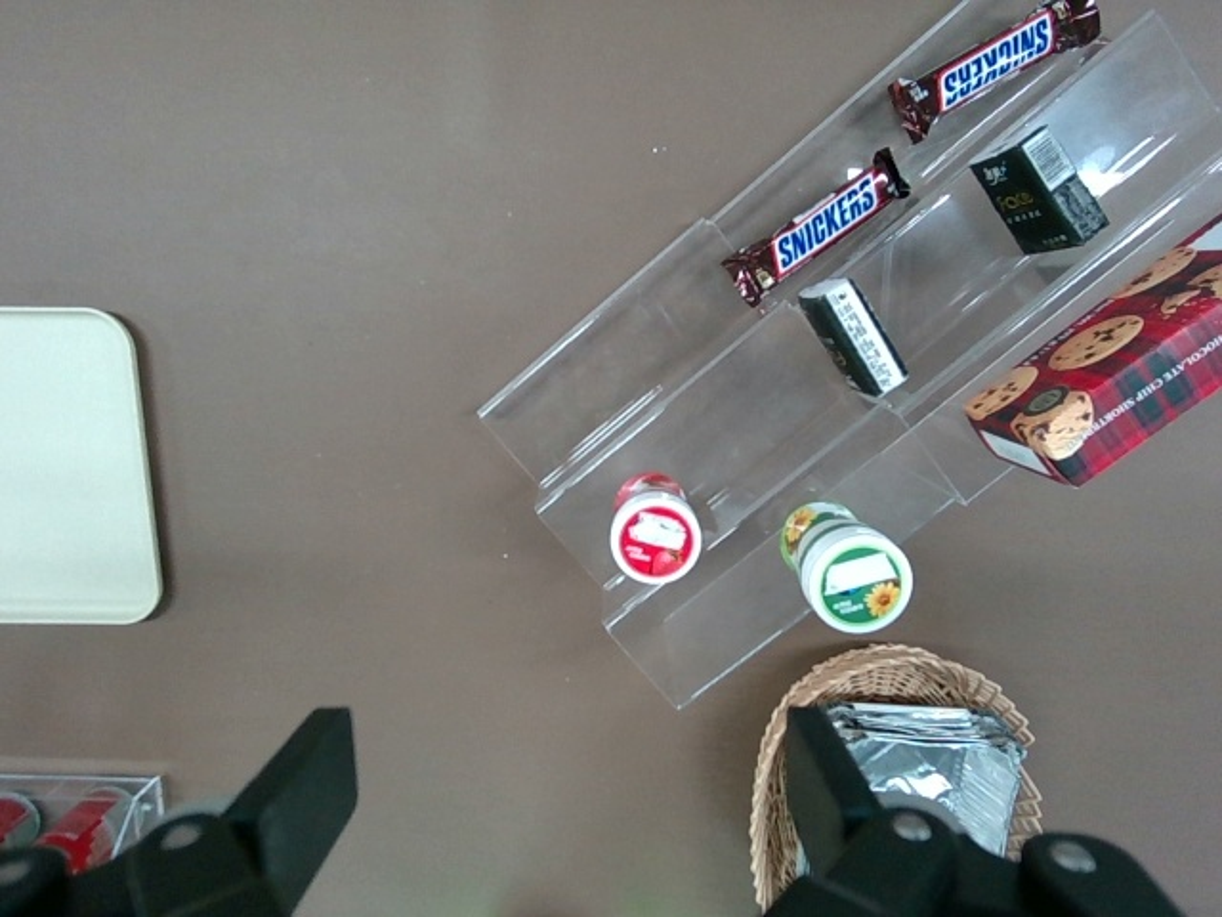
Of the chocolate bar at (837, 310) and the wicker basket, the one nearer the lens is the chocolate bar.
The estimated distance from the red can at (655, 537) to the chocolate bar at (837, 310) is 163 mm.
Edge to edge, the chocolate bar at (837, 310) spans 33 mm.
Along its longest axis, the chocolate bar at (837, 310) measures 72 mm.
